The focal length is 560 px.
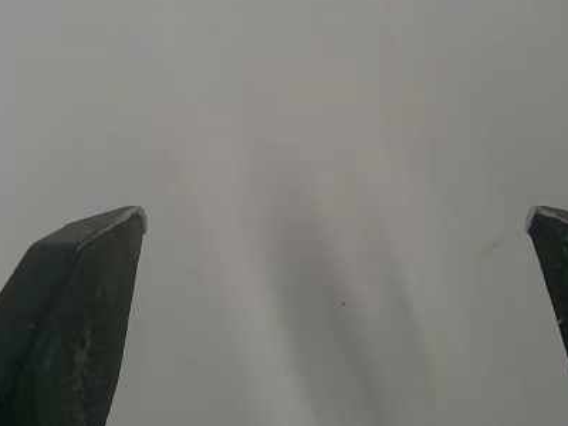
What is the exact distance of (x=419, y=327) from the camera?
5.80 inches

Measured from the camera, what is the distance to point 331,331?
0.496 feet

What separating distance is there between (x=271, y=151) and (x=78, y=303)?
0.099 m

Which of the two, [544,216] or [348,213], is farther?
[348,213]

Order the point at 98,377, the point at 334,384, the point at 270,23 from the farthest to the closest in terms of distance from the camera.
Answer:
the point at 270,23
the point at 334,384
the point at 98,377

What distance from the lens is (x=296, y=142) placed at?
6.39 inches

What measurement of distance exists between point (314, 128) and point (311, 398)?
0.074 m

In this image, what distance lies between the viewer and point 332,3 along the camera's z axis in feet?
0.553

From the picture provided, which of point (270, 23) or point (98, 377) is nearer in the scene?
point (98, 377)

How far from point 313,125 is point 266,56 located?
27 mm

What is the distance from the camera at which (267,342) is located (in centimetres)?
15.3

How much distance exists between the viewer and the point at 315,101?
16.4cm

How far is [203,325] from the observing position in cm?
15.6

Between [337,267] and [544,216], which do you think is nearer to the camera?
[544,216]

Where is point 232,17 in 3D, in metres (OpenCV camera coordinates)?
(-0.016, -0.061, 0.172)

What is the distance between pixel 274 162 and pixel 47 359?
10.7 cm

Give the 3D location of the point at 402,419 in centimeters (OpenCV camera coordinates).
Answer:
(3.0, 5.2, 14.4)

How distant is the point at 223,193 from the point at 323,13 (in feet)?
0.208

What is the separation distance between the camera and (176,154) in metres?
0.167

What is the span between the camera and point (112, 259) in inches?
3.36

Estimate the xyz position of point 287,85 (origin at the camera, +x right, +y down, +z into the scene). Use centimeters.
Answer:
(0.1, -3.8, 16.6)

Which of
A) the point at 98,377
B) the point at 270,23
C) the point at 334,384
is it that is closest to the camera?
the point at 98,377

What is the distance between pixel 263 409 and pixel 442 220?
0.069 m
